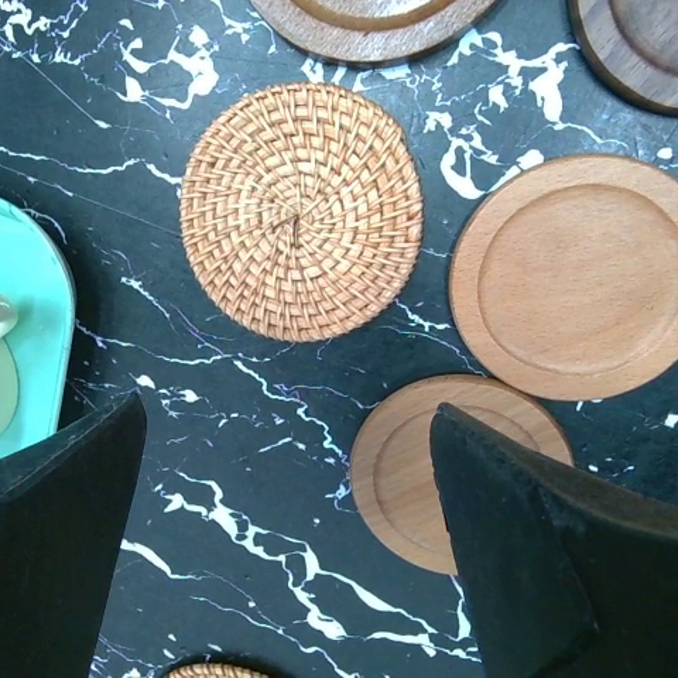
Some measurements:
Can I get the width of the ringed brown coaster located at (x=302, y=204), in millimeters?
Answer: Around 95 millimeters
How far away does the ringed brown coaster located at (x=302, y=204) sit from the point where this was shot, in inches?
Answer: Around 8.4 inches
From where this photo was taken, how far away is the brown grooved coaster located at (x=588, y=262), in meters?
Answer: Around 0.196 meters
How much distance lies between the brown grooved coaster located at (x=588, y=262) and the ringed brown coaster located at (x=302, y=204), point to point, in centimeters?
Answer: Around 10.6 centimeters
